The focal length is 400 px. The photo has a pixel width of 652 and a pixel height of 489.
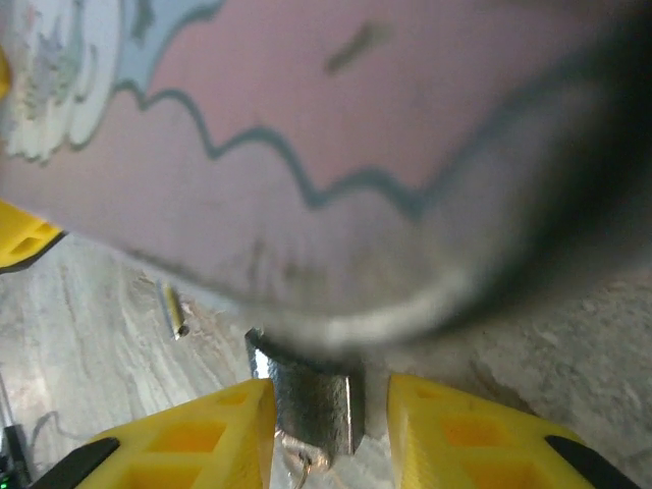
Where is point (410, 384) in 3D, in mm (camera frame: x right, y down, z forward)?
(17, 29, 83)

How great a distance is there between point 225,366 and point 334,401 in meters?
0.071

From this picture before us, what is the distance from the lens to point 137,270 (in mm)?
226

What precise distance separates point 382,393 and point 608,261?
0.061m

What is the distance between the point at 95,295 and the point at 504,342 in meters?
0.278

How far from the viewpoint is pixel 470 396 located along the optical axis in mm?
77

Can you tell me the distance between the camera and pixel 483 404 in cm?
7.3

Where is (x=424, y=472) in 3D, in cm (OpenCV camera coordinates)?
(1.5, 3.5, 6.1)

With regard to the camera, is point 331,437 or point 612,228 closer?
point 612,228

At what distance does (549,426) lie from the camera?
2.58 inches

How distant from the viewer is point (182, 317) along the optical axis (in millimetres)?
183

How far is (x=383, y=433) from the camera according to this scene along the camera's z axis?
104 millimetres

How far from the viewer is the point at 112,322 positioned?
24.9 centimetres

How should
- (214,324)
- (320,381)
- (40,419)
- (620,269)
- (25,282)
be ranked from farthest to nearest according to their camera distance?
(25,282), (40,419), (214,324), (320,381), (620,269)

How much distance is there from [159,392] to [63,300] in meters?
0.198

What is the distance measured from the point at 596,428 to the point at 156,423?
0.079 m

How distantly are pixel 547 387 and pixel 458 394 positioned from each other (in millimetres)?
17

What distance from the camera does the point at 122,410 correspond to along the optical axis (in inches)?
9.10

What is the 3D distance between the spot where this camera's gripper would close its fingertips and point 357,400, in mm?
13

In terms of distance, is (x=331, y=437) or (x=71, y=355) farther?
(x=71, y=355)

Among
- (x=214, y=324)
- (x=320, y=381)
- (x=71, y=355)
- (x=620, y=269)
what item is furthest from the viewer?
(x=71, y=355)

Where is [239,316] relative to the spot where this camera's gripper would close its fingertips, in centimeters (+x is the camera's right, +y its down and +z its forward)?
(-3.4, -0.8, 5.8)

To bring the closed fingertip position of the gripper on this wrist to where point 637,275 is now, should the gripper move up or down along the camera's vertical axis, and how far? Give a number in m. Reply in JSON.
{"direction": "up", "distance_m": 0.030}

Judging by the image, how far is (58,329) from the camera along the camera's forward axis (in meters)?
0.344

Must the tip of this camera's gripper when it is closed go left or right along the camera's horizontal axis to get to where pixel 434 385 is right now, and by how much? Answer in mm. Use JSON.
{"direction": "right", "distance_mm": 21}

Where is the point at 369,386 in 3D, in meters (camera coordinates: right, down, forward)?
(0.011, 0.038, 0.107)

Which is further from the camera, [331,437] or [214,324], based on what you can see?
[214,324]
